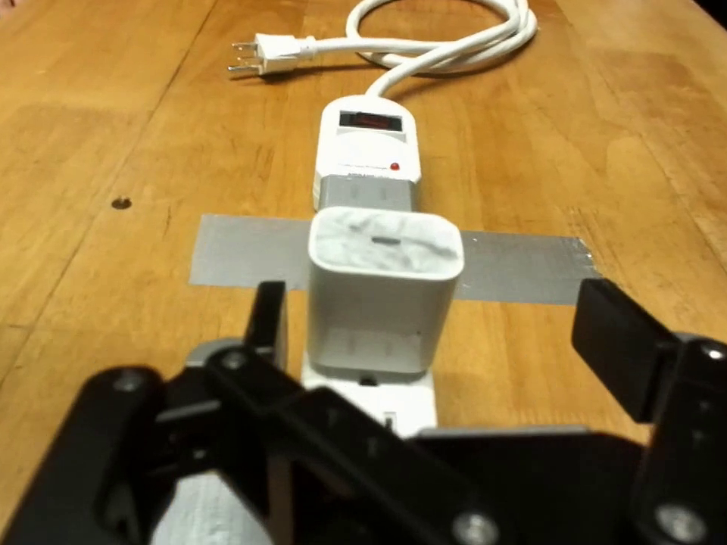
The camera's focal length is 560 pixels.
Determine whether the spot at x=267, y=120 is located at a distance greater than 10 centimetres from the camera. yep
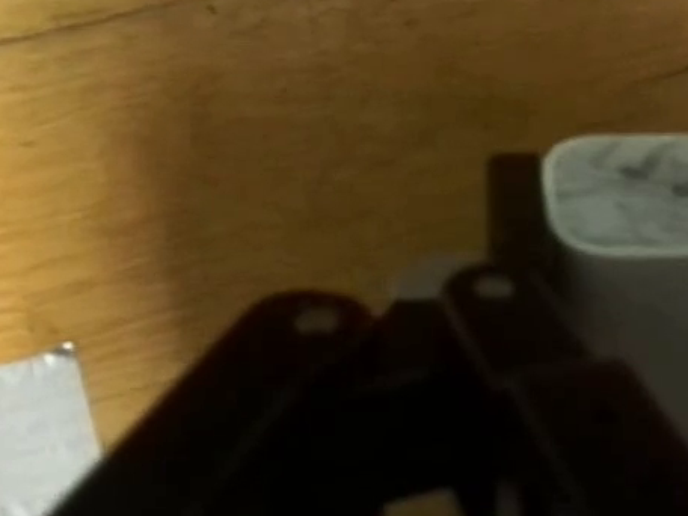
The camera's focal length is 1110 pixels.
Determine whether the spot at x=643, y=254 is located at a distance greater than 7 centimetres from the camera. yep
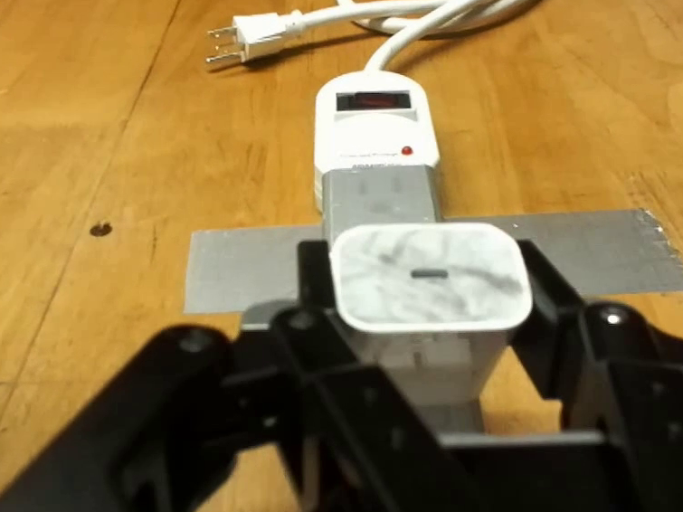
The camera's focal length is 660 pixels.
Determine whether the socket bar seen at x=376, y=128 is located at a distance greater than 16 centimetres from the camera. yep
